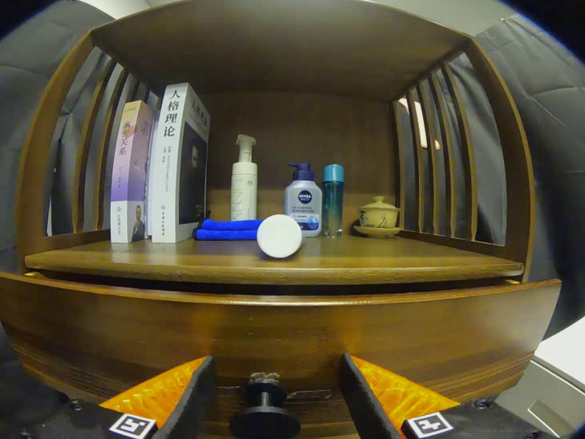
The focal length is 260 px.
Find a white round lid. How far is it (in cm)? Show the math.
Position in the image: (278, 236)
Edges: (257, 236), (302, 236)
Span in pixels = 302 − 257 = 45 px
Physical span ≈ 3.7 cm
Distance from the camera = focal length × physical span ÷ span in pixels = 260 × 3.7 ÷ 45 = 21.4 cm
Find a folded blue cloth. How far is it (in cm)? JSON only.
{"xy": [228, 226], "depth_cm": 35.9}
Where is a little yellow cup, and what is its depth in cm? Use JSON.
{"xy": [378, 215], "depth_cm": 42.6}
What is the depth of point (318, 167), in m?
0.50
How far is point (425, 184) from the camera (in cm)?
40.7
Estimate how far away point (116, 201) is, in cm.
29.0
